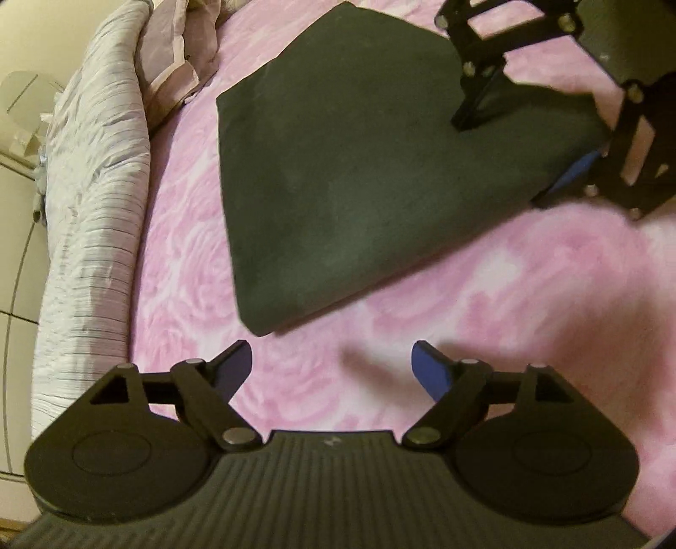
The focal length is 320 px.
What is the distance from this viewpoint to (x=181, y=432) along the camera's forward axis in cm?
5.8

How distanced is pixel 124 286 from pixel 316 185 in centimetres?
32.0

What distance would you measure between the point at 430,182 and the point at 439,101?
2.62 inches

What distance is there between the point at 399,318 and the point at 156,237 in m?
0.374

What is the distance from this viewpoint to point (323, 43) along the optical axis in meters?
0.265

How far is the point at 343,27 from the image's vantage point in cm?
25.5

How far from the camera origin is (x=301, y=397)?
0.192m

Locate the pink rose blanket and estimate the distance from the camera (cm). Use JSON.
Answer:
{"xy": [508, 296], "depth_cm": 14.4}

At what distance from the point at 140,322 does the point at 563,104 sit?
485mm

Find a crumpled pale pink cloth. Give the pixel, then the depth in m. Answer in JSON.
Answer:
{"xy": [170, 63], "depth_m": 0.438}

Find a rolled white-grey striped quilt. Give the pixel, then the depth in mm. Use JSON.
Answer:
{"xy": [92, 212], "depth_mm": 366}

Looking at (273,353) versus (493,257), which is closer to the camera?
(493,257)

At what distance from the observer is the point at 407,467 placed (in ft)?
0.171

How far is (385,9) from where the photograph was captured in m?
0.280

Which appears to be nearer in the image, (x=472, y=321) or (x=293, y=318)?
(x=472, y=321)

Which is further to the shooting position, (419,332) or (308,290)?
(308,290)

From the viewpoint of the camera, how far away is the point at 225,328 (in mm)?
257

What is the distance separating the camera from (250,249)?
247mm

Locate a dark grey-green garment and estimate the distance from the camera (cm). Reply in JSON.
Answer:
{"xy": [359, 169], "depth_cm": 20.5}

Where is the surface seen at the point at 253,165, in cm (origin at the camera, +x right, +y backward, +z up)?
(-8.0, -27.4, 10.3)

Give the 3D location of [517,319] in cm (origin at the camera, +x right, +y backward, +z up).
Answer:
(9.0, -13.8, -2.2)
